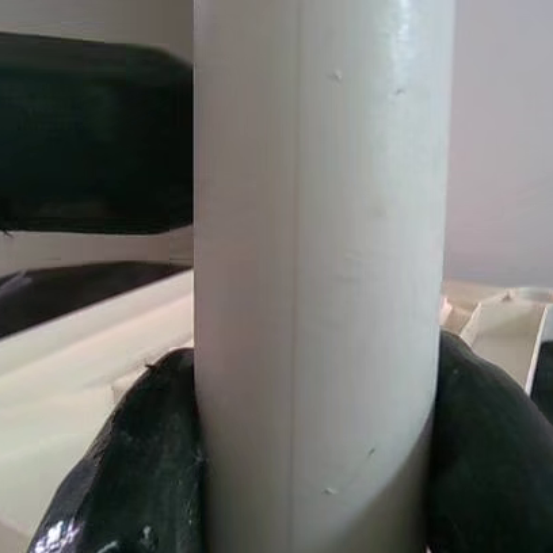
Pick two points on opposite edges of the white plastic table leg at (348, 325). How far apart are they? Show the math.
Real span ≈ 3.0 cm
Opposite edges: (197, 325), (437, 325)
Span in pixels = 437 - 197 = 240 px
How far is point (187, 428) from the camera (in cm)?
7.1
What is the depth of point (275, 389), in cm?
6.5
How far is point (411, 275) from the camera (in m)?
0.065
